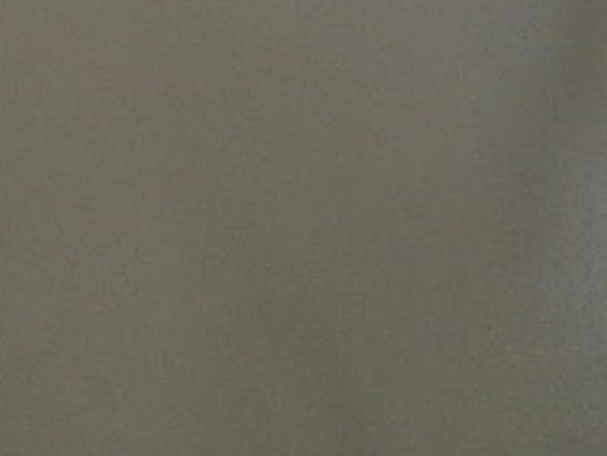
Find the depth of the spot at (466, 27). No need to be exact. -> 31 cm
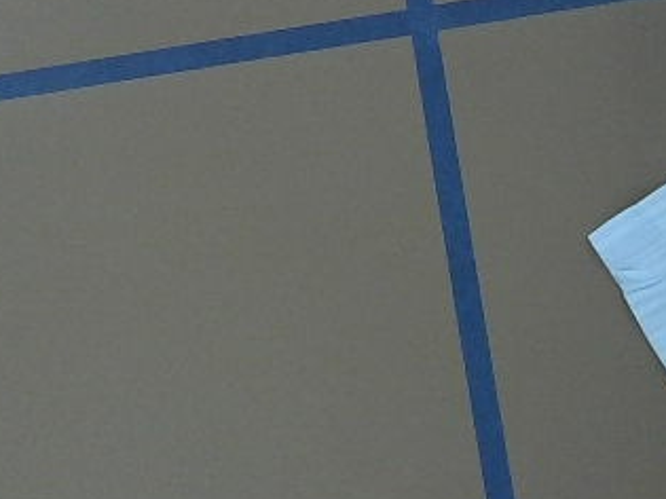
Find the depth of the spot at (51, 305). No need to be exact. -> 37 cm
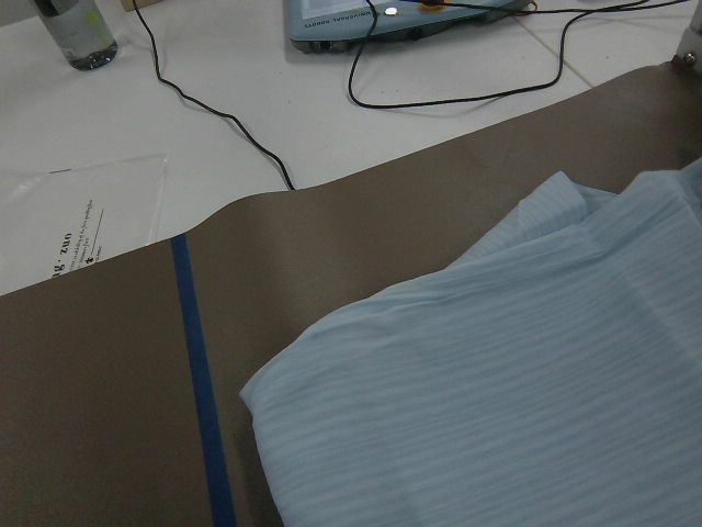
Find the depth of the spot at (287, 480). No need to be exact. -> 21 cm
